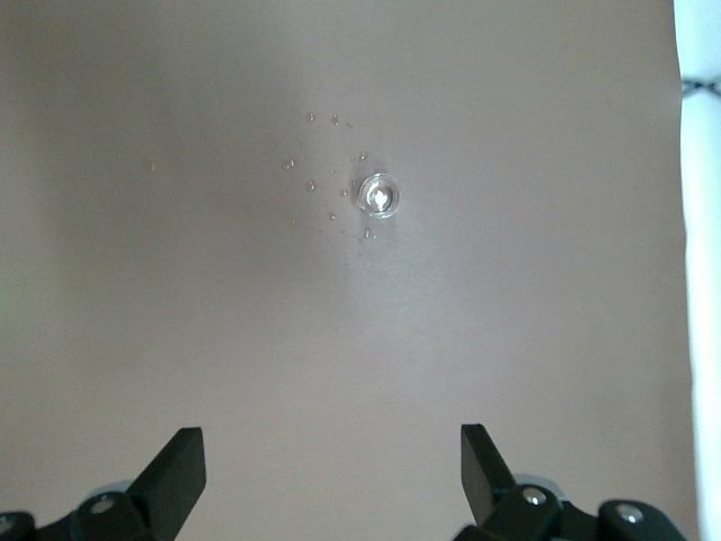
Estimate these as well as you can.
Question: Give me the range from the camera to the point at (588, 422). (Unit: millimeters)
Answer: Approximately 603 millimeters.

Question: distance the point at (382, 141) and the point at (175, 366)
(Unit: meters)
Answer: Approximately 0.401 meters.

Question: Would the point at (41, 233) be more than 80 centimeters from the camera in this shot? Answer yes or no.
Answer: No.

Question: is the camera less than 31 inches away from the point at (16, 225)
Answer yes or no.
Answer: Yes.

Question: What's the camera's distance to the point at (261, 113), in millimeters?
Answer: Approximately 542 millimeters.

